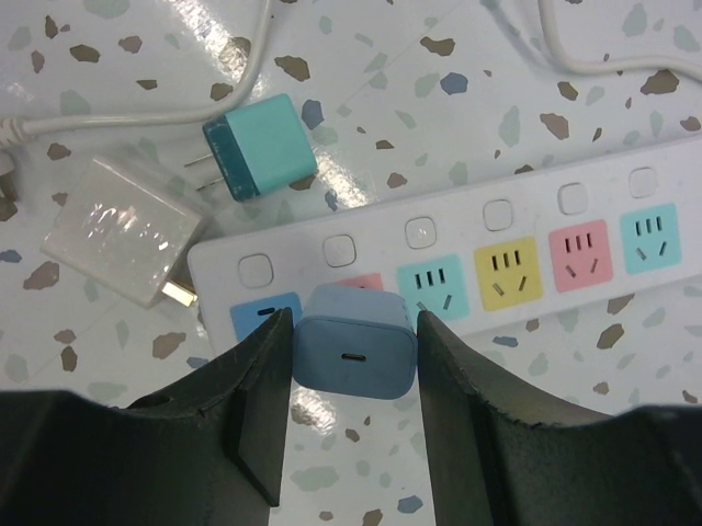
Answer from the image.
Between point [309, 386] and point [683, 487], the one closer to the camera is point [683, 487].
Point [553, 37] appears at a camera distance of 23.4 centimetres.
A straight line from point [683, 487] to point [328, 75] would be 23.7 centimetres long.
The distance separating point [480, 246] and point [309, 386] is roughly 12.1 centimetres.
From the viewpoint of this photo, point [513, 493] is 6.1 centimetres away.
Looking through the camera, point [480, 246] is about 22.2 centimetres away.
